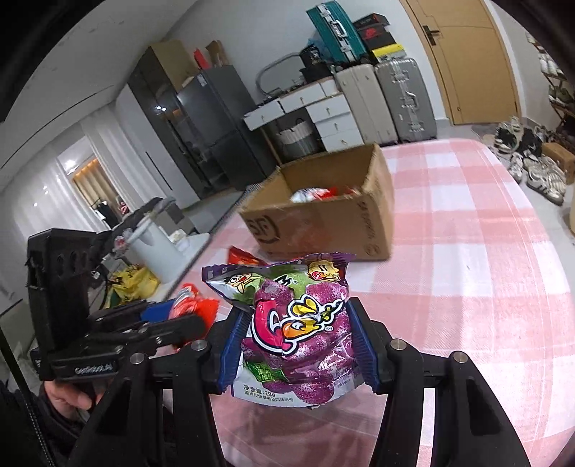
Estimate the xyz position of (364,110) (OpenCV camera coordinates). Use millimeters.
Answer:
(587, -1212, 1594)

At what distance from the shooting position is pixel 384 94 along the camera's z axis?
1.449 m

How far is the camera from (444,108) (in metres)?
1.578

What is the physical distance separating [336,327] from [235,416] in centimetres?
21.8

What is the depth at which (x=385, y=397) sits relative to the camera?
16.3 centimetres

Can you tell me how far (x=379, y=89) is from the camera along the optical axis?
54.93 inches

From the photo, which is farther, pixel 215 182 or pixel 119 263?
pixel 215 182

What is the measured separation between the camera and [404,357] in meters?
0.066

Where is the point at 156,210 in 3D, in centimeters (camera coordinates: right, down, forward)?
(-130.4, -35.3, 172.2)

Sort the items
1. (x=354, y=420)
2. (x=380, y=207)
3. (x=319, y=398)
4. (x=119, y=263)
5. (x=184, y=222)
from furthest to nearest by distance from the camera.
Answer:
1. (x=184, y=222)
2. (x=119, y=263)
3. (x=380, y=207)
4. (x=354, y=420)
5. (x=319, y=398)

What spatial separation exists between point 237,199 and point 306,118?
1.260 metres

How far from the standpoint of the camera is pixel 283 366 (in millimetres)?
92

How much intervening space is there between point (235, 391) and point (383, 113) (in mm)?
2062

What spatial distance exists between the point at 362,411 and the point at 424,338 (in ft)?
0.318

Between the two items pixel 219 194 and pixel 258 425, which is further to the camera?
pixel 219 194

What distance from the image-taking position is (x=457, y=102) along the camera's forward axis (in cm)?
145.8

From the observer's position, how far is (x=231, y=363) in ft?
0.258
